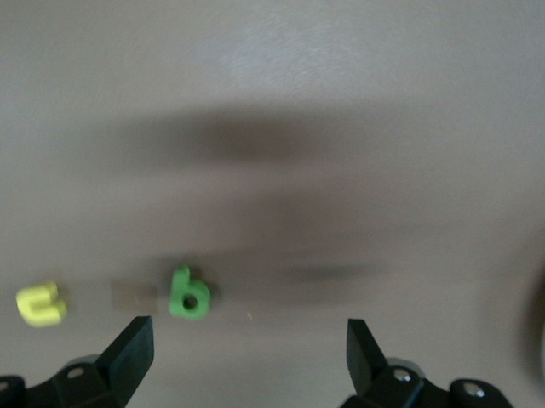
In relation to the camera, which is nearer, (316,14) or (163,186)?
(316,14)

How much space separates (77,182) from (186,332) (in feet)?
0.388

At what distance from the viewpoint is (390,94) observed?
17.3 centimetres

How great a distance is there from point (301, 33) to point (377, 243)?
12.5cm

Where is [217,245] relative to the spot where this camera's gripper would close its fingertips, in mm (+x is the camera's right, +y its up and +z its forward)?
(-24, 35, 37)

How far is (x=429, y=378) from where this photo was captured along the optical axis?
0.233m

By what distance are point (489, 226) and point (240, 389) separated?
0.200 meters

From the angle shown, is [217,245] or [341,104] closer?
[341,104]

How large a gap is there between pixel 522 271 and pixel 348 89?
0.159 meters

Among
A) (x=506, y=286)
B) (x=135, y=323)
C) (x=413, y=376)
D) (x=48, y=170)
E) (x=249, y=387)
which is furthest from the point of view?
(x=249, y=387)

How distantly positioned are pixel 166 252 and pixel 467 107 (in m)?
0.190

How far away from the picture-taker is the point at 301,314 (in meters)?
0.217

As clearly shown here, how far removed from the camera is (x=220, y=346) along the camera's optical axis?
0.225 metres

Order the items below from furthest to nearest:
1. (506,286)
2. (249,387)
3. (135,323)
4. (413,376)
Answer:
1. (249,387)
2. (506,286)
3. (135,323)
4. (413,376)

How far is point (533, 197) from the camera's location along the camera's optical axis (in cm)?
19.0

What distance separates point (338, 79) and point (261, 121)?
0.150 ft

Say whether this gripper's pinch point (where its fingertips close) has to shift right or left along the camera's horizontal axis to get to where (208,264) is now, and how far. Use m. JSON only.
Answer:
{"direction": "left", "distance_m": 0.031}

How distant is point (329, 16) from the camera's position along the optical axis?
0.530 ft

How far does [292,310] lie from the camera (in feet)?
0.707

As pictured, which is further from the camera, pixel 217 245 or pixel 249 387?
pixel 249 387

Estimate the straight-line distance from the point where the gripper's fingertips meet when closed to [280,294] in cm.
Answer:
5.0

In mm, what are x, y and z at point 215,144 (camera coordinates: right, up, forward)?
(-32, 33, 181)

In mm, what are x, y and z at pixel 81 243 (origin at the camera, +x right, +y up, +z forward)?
(-119, -24, 201)

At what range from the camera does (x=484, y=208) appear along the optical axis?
193 mm

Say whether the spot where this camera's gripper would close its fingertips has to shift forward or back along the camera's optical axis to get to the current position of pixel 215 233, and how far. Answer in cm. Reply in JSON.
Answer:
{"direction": "forward", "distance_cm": 3.5}

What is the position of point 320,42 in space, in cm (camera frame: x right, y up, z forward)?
(2.3, 8.2, 16.5)

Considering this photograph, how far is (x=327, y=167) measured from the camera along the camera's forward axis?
0.608 ft
